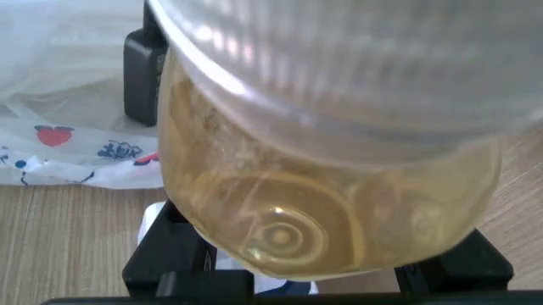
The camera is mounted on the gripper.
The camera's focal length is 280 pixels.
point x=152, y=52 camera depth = 26.0 cm
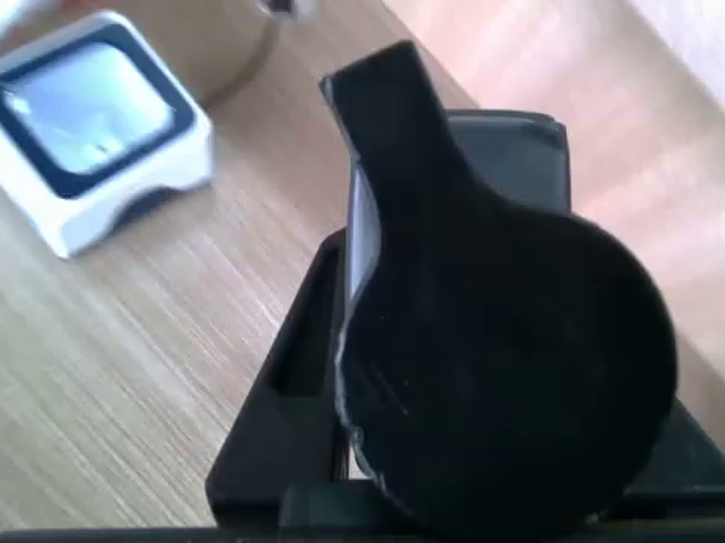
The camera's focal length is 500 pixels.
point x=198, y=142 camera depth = 30.6 cm
